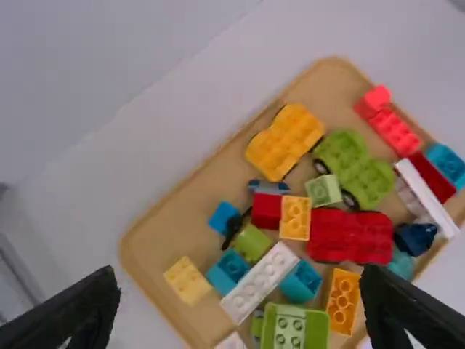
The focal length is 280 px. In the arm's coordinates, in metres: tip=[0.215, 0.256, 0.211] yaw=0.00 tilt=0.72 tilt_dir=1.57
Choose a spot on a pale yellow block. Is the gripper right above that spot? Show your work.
Pale yellow block: at (186, 281)
Spot straight below the gripper: (239, 261)
Offset right in the picture ≈ -0.058 m
Offset up in the picture ≈ -0.021 m
Picture right, in the arm's axes = (cos(yaw), sin(yaw)) = (cos(0.00), sin(0.00)) = (1.000, 0.000)
Picture up, in the arm's axes = (-sin(yaw), cos(yaw)) = (0.000, 1.000)
Move = offset right × picture right + offset up × picture up = -0.058 × (1.000, 0.000) + (-0.021) × (0.000, 1.000) = (-0.058, -0.021) m
New position = tip + move = (0.215, 0.256) + (-0.058, -0.021) = (0.157, 0.235) m
Distance to move = √((-0.058)² + (-0.021)²) = 0.062 m
Lined up (within 0.02 m)? 0.062 ≥ 0.02, so no
